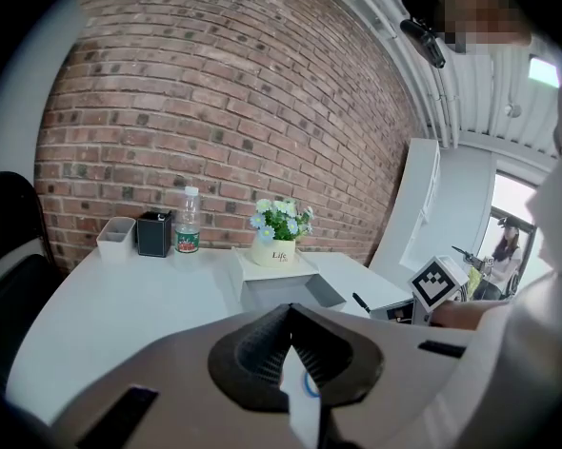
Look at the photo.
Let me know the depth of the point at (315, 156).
63.3cm

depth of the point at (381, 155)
88.7cm

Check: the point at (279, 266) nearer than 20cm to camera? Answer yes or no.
No

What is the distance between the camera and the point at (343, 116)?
62.7cm

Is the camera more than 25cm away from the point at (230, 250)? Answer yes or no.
Yes

